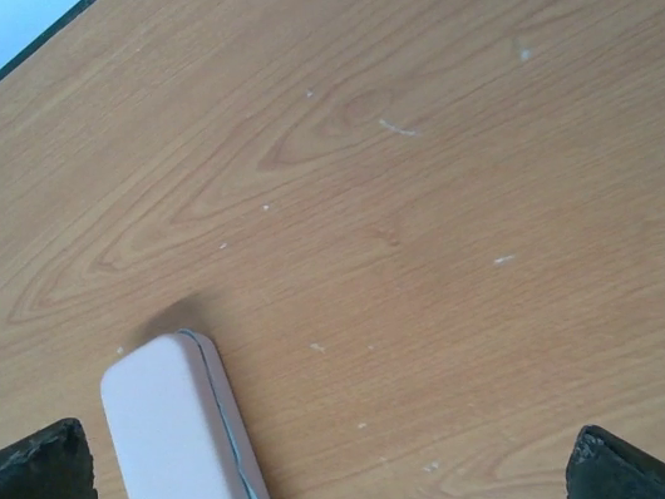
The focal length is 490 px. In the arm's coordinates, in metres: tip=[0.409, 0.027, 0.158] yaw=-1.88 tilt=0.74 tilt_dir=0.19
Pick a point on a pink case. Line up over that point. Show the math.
Pink case: at (195, 488)
Spot straight below the gripper: (459, 388)
Offset right in the picture ≈ -0.128 m
Offset up in the picture ≈ -0.050 m
Picture right, in the arm's axes = (cos(yaw), sin(yaw)) = (cos(-1.88), sin(-1.88)) = (-0.304, -0.953)
Picture up, in the arm's axes = (-sin(yaw), cos(yaw)) = (0.953, -0.304)
Move = offset right * picture right + offset up * picture up = -0.128 * (-0.304, -0.953) + (-0.050) * (0.953, -0.304) = (-0.009, 0.137) m
Target = tip + move = (0.409, 0.027) + (-0.009, 0.137) = (0.400, 0.164) m
Distance to move = sqrt((-0.009)^2 + 0.137^2) = 0.137 m
Already lined up (within 0.02 m)? 0.137 >= 0.02, so no
